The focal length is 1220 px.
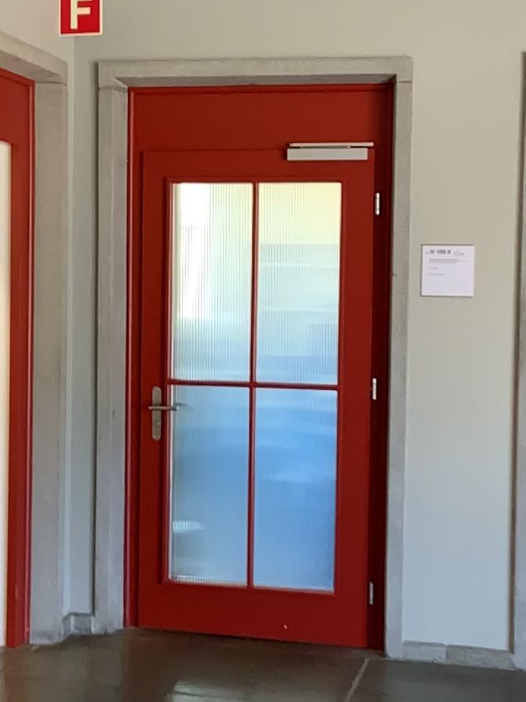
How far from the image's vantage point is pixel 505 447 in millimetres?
4957

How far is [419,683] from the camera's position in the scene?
15.6 feet

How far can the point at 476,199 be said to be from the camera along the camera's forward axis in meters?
4.93

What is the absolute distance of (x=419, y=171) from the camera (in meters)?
4.97

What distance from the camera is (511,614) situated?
4.97 meters
